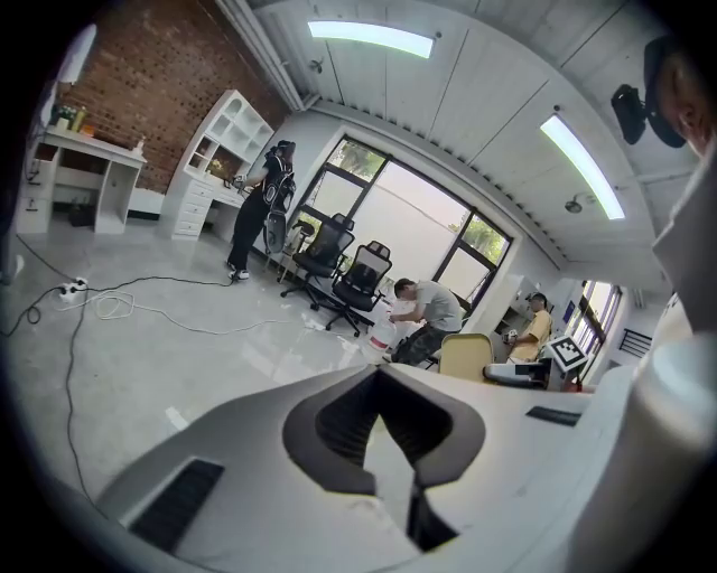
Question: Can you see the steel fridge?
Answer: Nope

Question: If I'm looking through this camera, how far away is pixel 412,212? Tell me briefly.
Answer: The camera is separated from pixel 412,212 by 2.34 m.

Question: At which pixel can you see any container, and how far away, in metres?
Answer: 465,357, 0.29 m

